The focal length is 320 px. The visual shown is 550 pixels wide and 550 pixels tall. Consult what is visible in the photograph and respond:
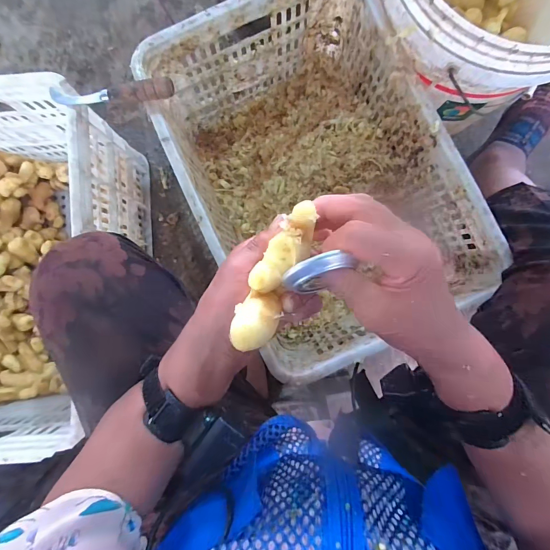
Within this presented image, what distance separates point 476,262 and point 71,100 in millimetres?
638

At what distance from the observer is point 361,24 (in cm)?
45.4

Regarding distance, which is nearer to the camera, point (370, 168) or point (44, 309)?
point (44, 309)

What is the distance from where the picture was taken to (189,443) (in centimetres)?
30.3

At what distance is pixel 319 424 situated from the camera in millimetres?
411

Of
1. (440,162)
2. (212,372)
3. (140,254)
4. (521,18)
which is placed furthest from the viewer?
(521,18)

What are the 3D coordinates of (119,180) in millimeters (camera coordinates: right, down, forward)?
(-287, -176, 576)

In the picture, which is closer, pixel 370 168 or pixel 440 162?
pixel 440 162

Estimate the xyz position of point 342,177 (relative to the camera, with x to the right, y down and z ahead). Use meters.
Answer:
(0.126, -0.183, 0.589)

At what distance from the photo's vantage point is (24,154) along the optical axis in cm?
64.1

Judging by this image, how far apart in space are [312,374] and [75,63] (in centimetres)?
83.4

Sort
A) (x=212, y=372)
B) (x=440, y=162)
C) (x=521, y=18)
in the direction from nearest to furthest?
(x=212, y=372) → (x=440, y=162) → (x=521, y=18)

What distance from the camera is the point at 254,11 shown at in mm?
441

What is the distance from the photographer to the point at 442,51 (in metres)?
0.370

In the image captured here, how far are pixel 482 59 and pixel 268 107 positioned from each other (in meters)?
0.412

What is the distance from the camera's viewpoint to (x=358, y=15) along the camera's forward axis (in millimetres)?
453

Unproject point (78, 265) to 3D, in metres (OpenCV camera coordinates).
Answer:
(-0.189, -0.010, 0.305)

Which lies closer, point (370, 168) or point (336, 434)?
point (336, 434)

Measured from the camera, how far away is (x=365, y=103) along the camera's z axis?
562mm

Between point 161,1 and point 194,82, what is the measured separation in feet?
1.164

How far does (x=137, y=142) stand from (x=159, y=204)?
0.154 metres

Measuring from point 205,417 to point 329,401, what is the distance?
41.7 centimetres

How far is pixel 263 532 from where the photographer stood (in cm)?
23.8
